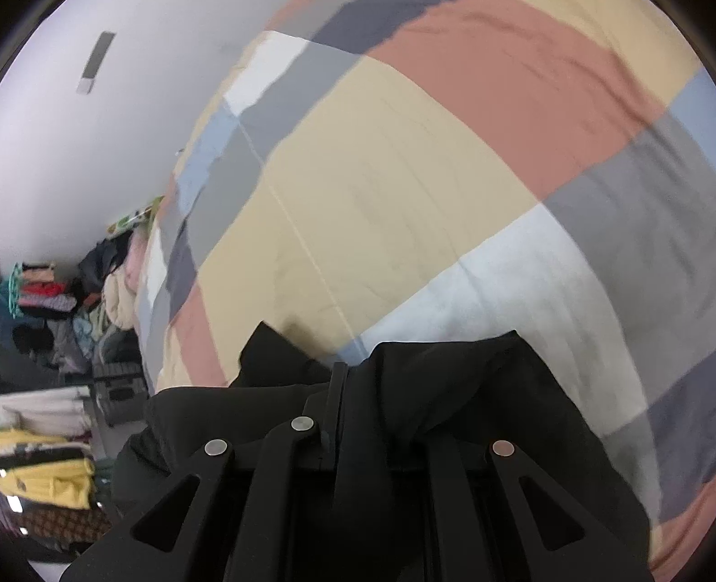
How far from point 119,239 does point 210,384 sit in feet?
5.15

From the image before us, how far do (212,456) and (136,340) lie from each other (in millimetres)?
1920

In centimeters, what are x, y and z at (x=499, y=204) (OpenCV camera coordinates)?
(9.2, -5.7, 15.9)

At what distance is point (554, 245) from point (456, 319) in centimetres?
8.1

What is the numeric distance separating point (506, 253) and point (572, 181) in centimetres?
6.9

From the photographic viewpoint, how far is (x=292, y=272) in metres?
0.27

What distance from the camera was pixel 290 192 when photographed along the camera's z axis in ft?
0.92

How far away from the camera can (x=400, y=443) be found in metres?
0.08

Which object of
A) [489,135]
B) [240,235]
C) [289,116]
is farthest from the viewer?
[240,235]

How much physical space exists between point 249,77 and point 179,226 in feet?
1.11

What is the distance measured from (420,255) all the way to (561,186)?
0.11 meters

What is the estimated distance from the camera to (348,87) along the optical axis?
235 mm

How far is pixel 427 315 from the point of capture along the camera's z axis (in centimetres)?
18.9

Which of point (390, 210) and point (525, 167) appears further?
point (390, 210)

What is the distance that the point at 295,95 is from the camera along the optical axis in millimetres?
285

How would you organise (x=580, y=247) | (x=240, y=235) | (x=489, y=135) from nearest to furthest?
(x=580, y=247), (x=489, y=135), (x=240, y=235)

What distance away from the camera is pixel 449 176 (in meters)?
0.18

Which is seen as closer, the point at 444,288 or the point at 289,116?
the point at 444,288

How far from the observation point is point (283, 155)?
0.29 m

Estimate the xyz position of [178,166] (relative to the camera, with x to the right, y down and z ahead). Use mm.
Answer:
(-458, -323, 556)

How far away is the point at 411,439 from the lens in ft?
0.26

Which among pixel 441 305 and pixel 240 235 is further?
pixel 240 235

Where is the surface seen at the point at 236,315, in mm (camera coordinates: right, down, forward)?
(-158, 32, 341)
